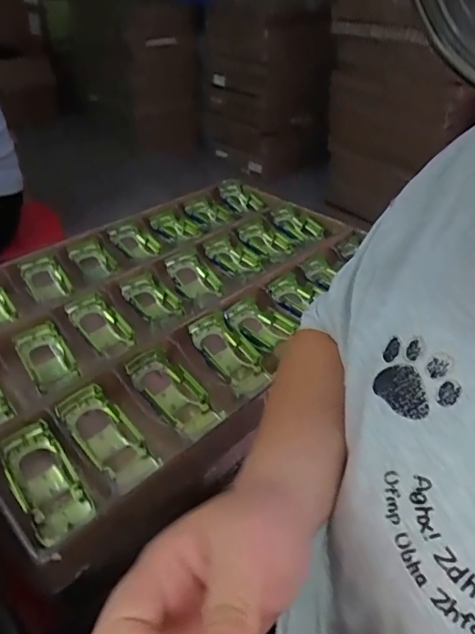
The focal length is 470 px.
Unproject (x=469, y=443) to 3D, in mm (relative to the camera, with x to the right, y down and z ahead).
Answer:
(110, 60, 225)

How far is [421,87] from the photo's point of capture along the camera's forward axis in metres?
1.719

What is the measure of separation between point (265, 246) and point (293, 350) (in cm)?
44.8

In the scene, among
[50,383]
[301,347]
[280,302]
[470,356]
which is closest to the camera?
[470,356]

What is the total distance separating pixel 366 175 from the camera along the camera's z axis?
1.887m

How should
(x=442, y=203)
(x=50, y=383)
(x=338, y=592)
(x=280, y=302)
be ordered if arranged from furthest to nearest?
(x=280, y=302)
(x=50, y=383)
(x=338, y=592)
(x=442, y=203)

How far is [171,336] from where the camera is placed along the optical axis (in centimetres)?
59.8

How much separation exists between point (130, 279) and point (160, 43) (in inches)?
69.39

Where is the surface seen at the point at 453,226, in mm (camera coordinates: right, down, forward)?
(111, -46, 244)

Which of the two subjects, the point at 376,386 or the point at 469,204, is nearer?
the point at 469,204

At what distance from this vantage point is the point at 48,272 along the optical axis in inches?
29.01

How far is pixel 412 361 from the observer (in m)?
0.252

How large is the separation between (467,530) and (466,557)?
12 millimetres

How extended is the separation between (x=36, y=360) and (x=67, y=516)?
0.791 ft

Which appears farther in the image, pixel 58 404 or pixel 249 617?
pixel 58 404

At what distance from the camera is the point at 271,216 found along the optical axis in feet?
2.808

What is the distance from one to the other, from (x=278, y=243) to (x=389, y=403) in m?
0.591

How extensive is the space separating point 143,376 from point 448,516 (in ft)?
1.320

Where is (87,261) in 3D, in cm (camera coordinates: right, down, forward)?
(-24.7, -9.2, 78.0)

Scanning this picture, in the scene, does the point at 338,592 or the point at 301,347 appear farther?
the point at 301,347

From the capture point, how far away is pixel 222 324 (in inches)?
24.48

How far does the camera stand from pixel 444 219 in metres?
0.250

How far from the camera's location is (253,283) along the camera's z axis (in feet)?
2.275
